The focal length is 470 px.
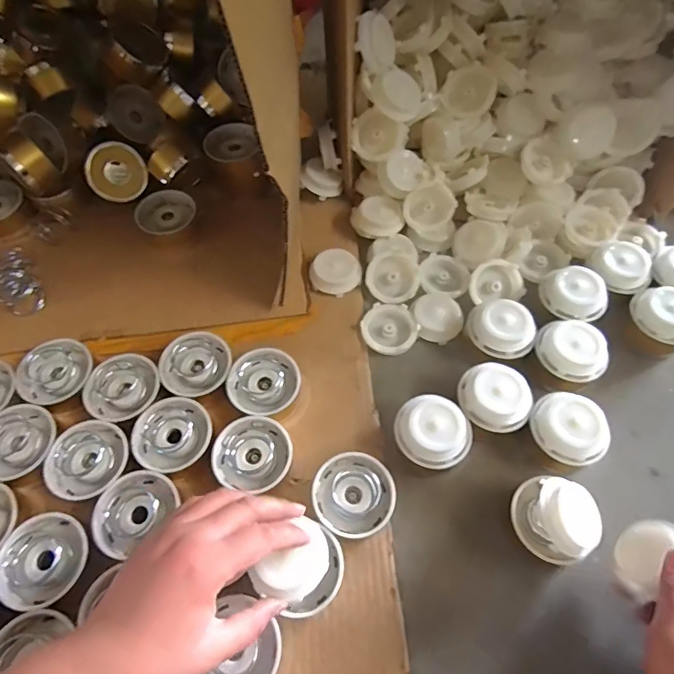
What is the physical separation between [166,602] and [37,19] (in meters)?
0.676

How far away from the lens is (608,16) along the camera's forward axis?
1.629 ft

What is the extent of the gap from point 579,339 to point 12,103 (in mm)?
656

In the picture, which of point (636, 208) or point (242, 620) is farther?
point (636, 208)

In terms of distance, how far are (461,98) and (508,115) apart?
58 millimetres

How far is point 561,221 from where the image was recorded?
1.771 feet

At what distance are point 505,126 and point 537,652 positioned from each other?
1.712 feet

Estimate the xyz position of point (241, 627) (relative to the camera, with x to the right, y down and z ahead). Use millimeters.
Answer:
(-60, 182, 294)

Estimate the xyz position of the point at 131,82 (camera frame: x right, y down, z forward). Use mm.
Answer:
(-240, -298, 551)

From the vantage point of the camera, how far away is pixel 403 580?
401 mm

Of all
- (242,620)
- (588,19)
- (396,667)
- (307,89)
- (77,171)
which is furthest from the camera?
(307,89)

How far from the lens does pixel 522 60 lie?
535mm

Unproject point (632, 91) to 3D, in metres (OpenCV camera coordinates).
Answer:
(0.337, -0.281, 0.538)

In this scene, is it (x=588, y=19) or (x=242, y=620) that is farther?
(x=588, y=19)

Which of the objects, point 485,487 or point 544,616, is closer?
point 544,616

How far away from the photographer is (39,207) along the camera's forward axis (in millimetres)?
554

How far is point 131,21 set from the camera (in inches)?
23.11

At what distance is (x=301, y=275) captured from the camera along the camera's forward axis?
0.530 meters

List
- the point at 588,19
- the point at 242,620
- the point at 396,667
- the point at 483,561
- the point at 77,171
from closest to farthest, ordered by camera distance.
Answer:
the point at 242,620 < the point at 396,667 < the point at 483,561 < the point at 588,19 < the point at 77,171

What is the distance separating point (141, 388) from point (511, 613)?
0.372 metres

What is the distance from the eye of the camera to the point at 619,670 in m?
0.342

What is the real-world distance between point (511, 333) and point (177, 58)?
1.677 feet

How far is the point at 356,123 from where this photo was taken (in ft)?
1.760
